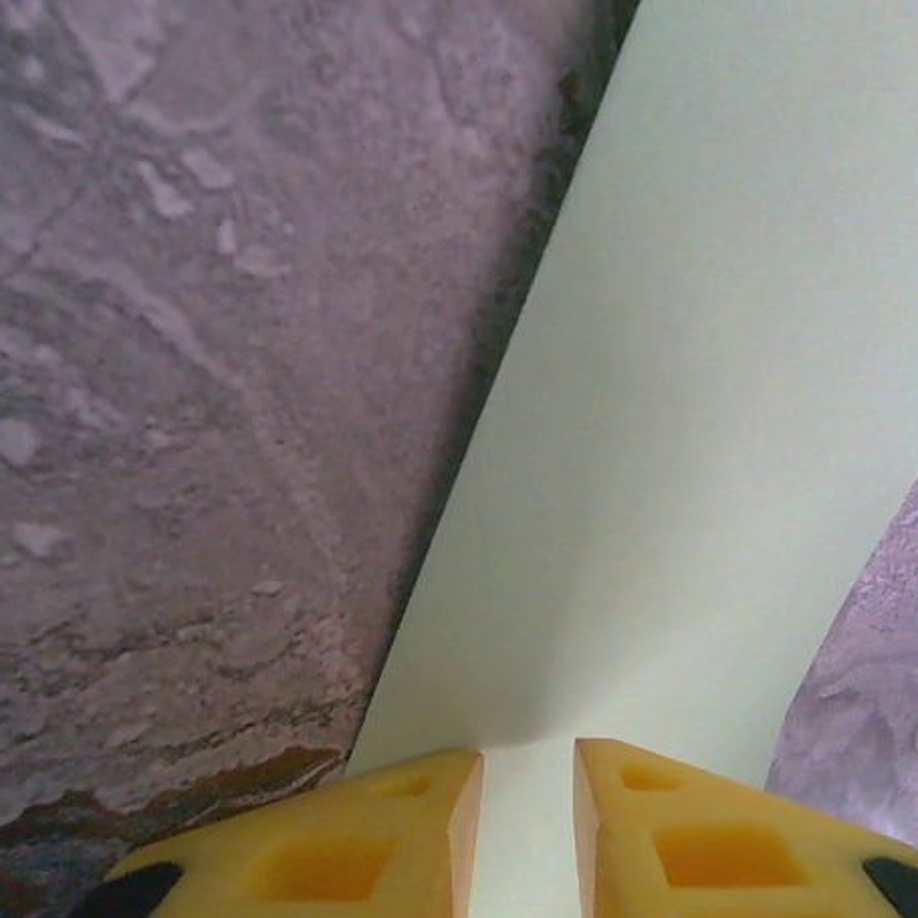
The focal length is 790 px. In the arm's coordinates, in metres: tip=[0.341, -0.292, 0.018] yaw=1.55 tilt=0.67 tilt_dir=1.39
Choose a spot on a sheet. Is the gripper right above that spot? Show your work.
Sheet: pixel (737, 404)
Spot straight below the gripper: (497, 764)
Gap right in the picture ~ 0.035 m
Gap up in the picture ~ 0.038 m
Picture right, in the arm's axes = (cos(yaw), sin(yaw)) = (cos(1.55), sin(1.55)) = (0.021, 1.000)
Picture up, in the arm's axes = (-sin(yaw), cos(yaw)) = (-1.000, 0.021)
Move = gap right * picture right + gap up * picture up = 0.035 * (0.021, 1.000) + 0.038 * (-1.000, 0.021) = (-0.037, 0.036) m
Goal = tip + move = (0.341, -0.292) + (-0.037, 0.036) = (0.304, -0.256) m
Distance to move = sqrt((-0.037)**2 + 0.036**2) = 0.052 m
Lined up (within 0.02 m)? 0.052 >= 0.02, so no
